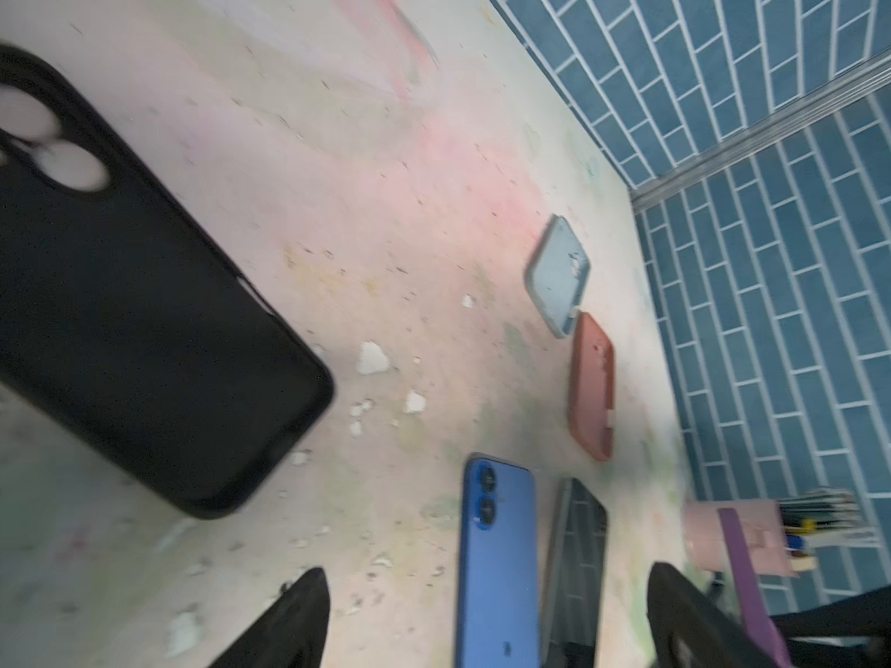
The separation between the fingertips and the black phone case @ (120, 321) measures 150 mm.
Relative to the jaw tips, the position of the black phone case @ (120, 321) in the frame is higher.
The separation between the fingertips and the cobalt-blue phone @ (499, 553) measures 158 mm.
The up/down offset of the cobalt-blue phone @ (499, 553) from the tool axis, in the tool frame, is 120 mm down.
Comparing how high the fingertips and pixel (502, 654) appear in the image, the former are higher.
